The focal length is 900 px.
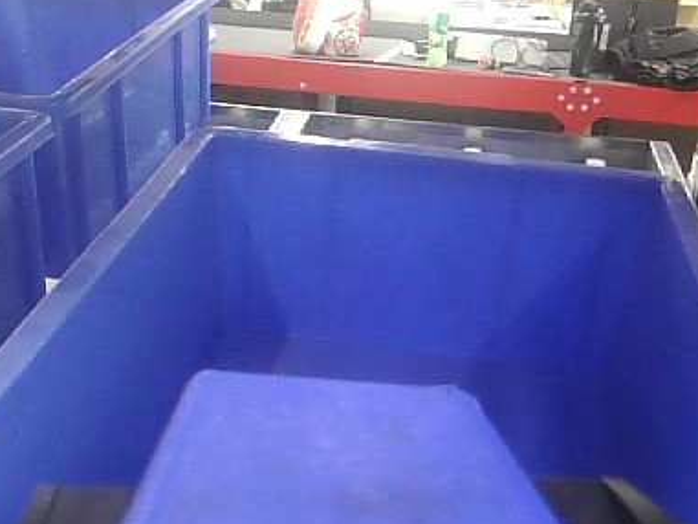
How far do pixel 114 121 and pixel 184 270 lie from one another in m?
0.267

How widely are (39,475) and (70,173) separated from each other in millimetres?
374

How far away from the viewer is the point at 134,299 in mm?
530

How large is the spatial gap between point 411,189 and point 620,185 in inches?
5.78

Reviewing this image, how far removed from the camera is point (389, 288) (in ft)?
2.316

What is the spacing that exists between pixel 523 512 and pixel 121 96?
806 millimetres

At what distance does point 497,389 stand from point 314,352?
146 millimetres

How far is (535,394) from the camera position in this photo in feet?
2.231

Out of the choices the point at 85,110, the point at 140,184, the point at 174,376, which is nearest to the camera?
the point at 174,376

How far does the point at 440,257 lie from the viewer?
0.689m

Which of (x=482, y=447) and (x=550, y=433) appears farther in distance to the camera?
(x=550, y=433)

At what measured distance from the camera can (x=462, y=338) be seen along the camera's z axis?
0.713 metres

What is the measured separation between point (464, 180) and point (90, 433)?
32.6 cm

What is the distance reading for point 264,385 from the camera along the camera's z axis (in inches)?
4.23

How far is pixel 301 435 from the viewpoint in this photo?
0.095m

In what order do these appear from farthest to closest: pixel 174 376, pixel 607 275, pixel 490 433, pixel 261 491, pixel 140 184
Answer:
pixel 140 184 → pixel 607 275 → pixel 174 376 → pixel 490 433 → pixel 261 491

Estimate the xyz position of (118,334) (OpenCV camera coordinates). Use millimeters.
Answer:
(-130, 41, 506)

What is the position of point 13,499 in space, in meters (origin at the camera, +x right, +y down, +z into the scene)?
(-0.149, 0.106, 0.397)

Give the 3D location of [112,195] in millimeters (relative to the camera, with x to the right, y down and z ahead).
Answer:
(-219, -62, 839)

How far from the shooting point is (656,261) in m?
0.606

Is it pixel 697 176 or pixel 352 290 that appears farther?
pixel 697 176

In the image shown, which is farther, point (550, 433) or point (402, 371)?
point (402, 371)

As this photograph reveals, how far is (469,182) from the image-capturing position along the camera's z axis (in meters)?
0.663
